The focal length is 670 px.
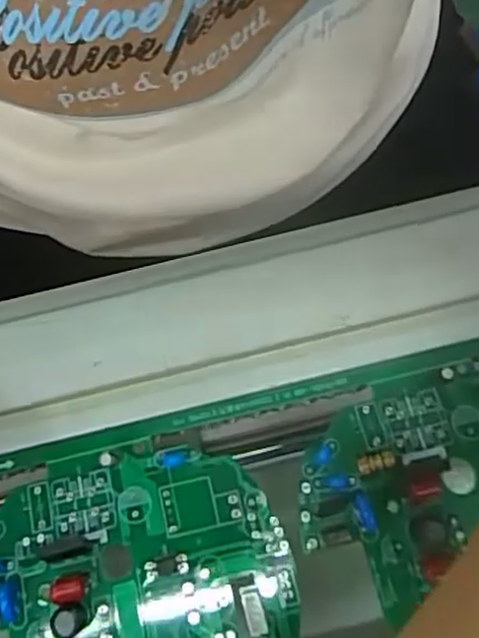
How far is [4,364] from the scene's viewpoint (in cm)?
21.4

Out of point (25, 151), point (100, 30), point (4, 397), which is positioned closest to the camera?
point (100, 30)

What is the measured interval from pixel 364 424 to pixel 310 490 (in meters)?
0.026

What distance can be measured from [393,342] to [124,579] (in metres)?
0.108

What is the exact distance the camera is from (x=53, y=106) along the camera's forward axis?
0.756ft

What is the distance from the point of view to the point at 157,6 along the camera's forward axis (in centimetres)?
18.2

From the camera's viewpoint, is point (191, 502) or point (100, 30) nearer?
point (100, 30)

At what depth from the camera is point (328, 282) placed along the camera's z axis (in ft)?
0.732

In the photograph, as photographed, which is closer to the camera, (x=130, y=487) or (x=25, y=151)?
(x=130, y=487)

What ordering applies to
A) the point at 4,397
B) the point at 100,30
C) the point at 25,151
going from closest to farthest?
the point at 100,30 < the point at 4,397 < the point at 25,151

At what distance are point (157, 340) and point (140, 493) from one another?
0.154 ft

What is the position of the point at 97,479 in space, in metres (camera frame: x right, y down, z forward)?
(-0.045, 0.049, 0.216)

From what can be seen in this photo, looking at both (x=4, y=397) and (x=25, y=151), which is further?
(x=25, y=151)

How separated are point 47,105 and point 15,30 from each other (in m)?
0.031

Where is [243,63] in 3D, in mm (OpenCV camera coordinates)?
(2, -91, 227)

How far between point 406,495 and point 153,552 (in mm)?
77

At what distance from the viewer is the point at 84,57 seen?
20.3cm

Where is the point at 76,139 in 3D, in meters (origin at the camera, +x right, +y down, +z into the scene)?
(-0.065, -0.072, 0.255)

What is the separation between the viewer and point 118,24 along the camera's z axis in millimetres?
189

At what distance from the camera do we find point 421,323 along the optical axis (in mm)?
218

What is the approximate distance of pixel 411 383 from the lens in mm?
224

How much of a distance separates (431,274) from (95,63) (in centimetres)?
12.9

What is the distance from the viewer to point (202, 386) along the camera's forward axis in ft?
0.704
